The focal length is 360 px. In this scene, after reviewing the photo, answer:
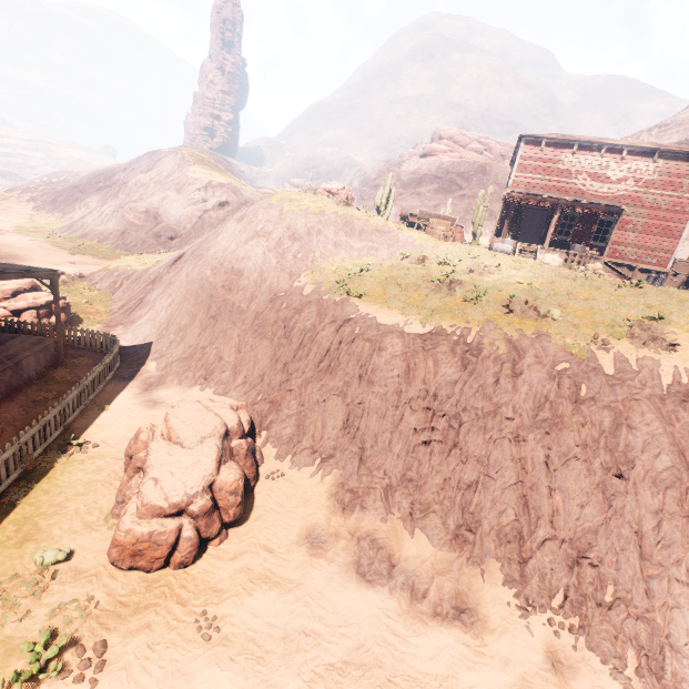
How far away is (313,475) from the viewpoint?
1062 cm

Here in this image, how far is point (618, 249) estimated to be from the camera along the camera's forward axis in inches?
857

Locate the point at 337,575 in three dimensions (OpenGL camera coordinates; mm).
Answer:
(-147, -5170, -7944)

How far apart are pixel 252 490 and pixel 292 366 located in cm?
455

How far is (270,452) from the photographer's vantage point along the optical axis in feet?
36.8

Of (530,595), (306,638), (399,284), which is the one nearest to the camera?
(306,638)

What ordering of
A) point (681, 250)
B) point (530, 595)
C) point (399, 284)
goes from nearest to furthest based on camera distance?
point (530, 595), point (399, 284), point (681, 250)

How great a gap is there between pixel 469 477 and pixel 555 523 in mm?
2095

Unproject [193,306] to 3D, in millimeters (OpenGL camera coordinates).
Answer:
(-7188, 1796, -16893)

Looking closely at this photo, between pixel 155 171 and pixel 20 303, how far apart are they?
41962 millimetres

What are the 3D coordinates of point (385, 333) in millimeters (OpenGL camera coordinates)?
(1361, 366, -11749)

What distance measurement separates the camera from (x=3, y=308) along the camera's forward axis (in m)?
16.2

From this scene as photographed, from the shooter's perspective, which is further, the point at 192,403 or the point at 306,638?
the point at 192,403

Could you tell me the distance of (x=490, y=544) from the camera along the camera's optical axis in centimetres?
876

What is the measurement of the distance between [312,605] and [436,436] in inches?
204

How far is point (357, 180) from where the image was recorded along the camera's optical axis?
66.9m

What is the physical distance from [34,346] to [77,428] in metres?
4.97

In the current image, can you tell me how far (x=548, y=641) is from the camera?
724 centimetres

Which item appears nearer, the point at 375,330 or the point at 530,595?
the point at 530,595

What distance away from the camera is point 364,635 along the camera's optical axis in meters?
6.88

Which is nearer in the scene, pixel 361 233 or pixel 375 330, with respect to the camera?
pixel 375 330

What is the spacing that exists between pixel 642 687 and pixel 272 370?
1205cm

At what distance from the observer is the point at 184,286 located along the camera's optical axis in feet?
59.5
